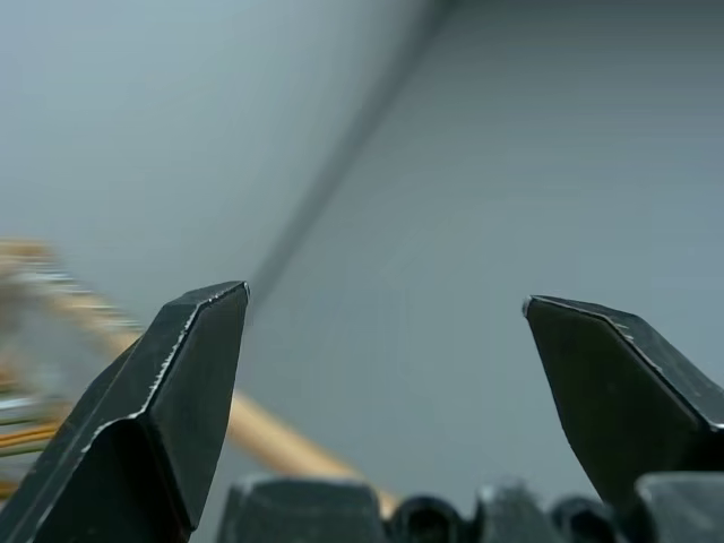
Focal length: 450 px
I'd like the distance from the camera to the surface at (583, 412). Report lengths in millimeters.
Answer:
81
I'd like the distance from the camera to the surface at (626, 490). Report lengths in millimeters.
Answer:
70
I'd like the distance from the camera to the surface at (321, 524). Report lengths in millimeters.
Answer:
53
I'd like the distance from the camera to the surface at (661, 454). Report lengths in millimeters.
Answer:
63
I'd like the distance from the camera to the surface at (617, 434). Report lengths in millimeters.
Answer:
72
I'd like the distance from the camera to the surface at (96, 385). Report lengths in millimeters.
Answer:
64
